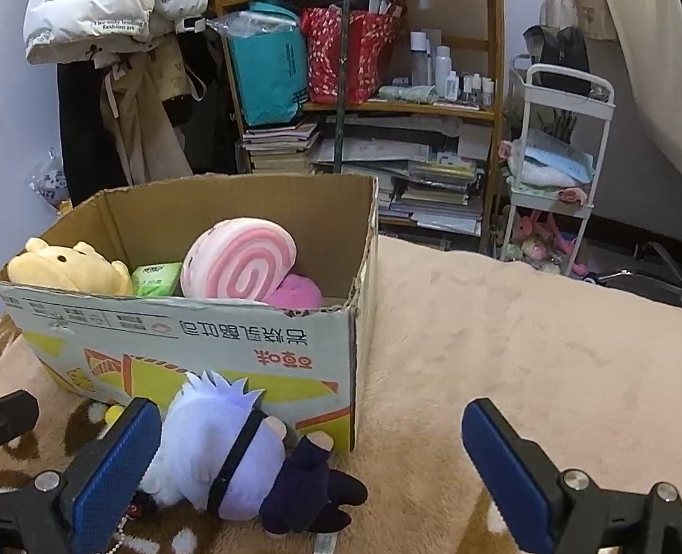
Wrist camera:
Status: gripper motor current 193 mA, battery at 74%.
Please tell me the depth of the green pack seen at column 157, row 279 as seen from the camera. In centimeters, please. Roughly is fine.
Looking through the camera, the green pack seen at column 157, row 279 is about 29 cm away.
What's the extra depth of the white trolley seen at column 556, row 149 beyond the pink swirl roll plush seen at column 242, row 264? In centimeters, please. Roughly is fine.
The white trolley seen at column 556, row 149 is more remote from the camera than the pink swirl roll plush seen at column 242, row 264 by 51 cm.
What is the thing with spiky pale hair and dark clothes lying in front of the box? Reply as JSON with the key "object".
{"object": "plush doll"}
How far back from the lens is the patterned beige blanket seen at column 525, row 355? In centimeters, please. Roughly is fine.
The patterned beige blanket seen at column 525, row 355 is at a depth of 25 cm.
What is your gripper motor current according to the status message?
193 mA
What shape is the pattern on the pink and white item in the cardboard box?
A spiral swirl
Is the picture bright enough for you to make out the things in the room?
Yes, the room is lit well enough to make out most things, though the far corners are dimmer.
